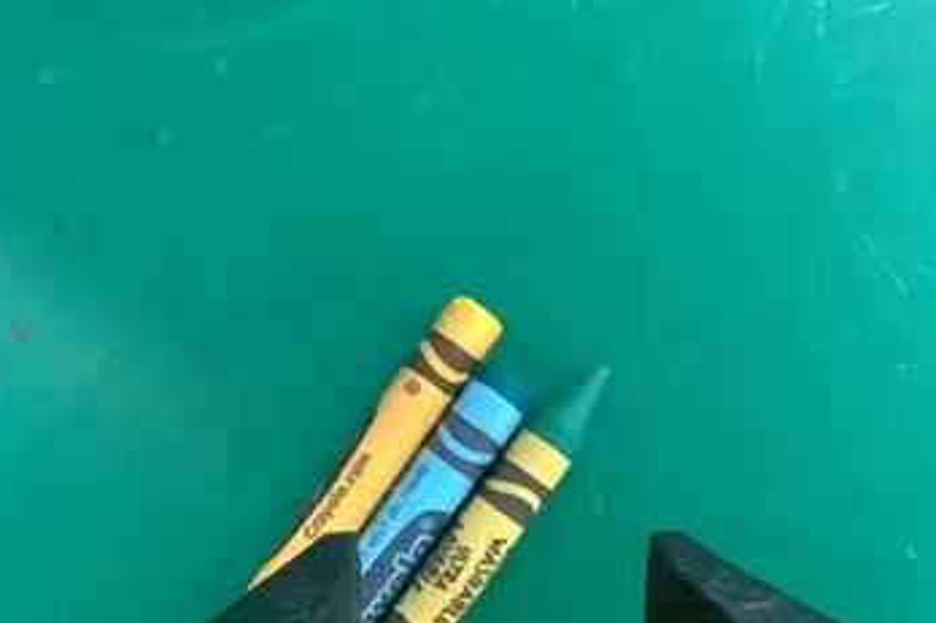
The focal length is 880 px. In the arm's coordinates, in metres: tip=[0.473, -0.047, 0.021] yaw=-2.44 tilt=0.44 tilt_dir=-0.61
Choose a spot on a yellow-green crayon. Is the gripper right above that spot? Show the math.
Yellow-green crayon: pixel (470, 556)
Spot straight below the gripper: (521, 571)
Error right in the picture ≈ -0.007 m
Error up in the picture ≈ 0.002 m
Picture right, in the arm's axes = (cos(yaw), sin(yaw)) = (cos(-2.44), sin(-2.44)) = (-0.764, -0.645)
Picture up, in the arm's axes = (-sin(yaw), cos(yaw)) = (0.645, -0.764)
Move = error right × picture right + error up × picture up = -0.007 × (-0.764, -0.645) + 0.002 × (0.645, -0.764) = (0.007, 0.003) m
Target = tip + move = (0.473, -0.047) + (0.007, 0.003) = (0.480, -0.044) m
Distance to move = √(0.007² + 0.003²) = 0.008 m
Lined up (within 0.02 m)? 0.008 < 0.02, so yes
